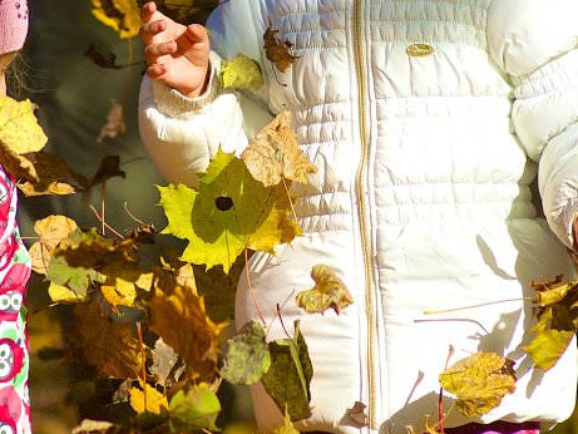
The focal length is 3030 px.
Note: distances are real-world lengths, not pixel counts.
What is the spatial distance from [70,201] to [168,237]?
0.64 meters

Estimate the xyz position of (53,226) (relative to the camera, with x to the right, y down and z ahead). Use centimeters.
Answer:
(-36, 1, 459)

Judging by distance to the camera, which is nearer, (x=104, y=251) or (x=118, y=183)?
(x=104, y=251)

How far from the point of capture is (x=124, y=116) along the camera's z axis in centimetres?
643

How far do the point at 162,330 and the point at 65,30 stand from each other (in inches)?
91.4

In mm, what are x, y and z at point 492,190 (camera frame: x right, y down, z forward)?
(301, -40, 4495)

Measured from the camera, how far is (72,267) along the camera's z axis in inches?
179

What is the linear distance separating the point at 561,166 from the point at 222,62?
1.88 ft

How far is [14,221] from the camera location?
4.50m

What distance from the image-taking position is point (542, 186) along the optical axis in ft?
14.5

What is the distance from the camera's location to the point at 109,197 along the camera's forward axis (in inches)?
264

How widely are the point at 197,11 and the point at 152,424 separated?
1.35m

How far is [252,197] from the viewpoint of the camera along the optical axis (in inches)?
170

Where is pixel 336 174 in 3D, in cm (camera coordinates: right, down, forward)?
(7, -6, 448)

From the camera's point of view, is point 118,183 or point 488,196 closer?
point 488,196

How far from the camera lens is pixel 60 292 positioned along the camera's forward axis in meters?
4.54

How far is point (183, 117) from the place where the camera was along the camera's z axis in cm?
449

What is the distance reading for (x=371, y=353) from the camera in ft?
14.5

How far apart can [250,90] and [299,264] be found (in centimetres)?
31

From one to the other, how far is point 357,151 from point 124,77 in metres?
2.23
